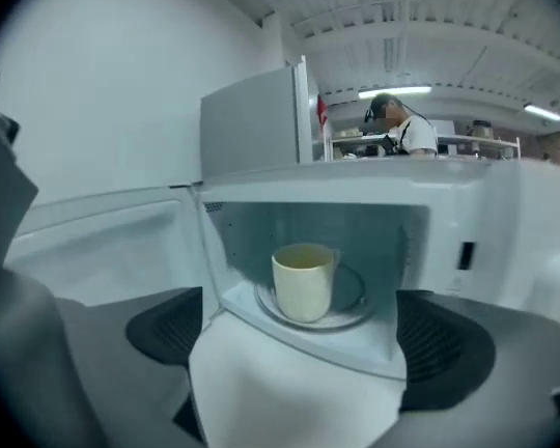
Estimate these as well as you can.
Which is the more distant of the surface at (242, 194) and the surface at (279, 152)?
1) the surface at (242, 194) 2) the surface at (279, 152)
2)
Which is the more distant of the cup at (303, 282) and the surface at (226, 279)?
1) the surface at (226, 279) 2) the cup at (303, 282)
1)
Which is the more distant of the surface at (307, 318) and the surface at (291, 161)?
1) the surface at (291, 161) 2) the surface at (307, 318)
1)
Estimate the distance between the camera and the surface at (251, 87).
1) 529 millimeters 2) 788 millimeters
1)
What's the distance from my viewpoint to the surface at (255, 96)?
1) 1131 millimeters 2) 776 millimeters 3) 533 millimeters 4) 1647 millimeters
3)
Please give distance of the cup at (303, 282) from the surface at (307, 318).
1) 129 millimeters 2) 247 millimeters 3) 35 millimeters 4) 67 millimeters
4)
